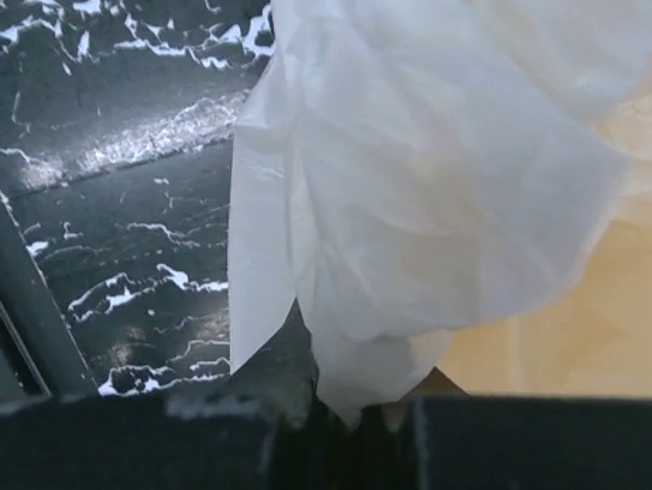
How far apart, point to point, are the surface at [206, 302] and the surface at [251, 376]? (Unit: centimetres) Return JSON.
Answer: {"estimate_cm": 28.0}
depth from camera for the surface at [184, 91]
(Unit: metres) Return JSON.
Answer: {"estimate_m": 0.312}
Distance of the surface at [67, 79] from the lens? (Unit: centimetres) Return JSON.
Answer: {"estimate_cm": 30.6}
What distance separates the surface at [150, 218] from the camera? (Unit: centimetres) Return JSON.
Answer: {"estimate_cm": 33.7}
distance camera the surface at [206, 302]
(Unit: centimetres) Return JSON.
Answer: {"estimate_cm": 35.9}
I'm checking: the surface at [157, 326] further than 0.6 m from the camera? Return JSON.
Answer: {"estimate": false}
